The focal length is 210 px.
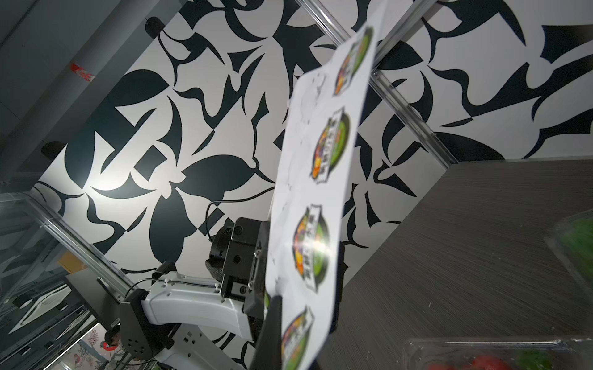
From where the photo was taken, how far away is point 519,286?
1.061 ft

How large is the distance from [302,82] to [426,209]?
0.647 meters

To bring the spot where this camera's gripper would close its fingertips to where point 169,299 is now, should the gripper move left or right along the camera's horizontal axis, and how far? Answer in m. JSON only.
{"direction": "left", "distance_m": 0.164}

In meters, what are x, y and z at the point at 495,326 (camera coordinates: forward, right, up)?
(0.311, 0.317, -0.197)

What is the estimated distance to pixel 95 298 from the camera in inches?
24.96

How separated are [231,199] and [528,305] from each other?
2.185 ft

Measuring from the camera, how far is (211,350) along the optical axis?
38.1cm

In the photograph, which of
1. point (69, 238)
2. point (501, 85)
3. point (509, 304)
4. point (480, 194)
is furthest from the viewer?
point (69, 238)

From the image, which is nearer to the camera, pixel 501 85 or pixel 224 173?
pixel 501 85

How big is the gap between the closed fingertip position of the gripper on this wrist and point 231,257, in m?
0.092

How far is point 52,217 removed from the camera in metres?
0.644

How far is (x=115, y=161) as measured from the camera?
2.123ft

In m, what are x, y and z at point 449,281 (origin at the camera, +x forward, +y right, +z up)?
(0.410, 0.324, -0.176)

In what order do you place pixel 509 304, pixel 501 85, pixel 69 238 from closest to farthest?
1. pixel 509 304
2. pixel 501 85
3. pixel 69 238

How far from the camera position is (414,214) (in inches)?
24.66

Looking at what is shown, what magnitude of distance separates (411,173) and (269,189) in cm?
49.2

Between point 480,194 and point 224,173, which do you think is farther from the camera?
point 224,173

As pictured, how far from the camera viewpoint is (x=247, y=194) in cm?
68.4

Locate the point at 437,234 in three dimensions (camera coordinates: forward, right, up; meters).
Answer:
(0.512, 0.375, -0.110)

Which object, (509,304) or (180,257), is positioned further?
(180,257)

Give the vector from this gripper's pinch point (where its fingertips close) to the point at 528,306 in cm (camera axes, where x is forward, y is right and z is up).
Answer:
(20.4, 35.2, -11.1)

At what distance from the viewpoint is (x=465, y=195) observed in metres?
0.528

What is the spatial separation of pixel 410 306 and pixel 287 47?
73.1 cm

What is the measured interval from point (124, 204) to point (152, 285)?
0.467 meters

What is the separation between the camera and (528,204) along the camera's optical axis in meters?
0.397

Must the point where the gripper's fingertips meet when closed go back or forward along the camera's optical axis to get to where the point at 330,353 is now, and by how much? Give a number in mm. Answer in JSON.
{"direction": "back", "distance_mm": 33}

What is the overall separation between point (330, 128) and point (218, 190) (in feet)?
2.132
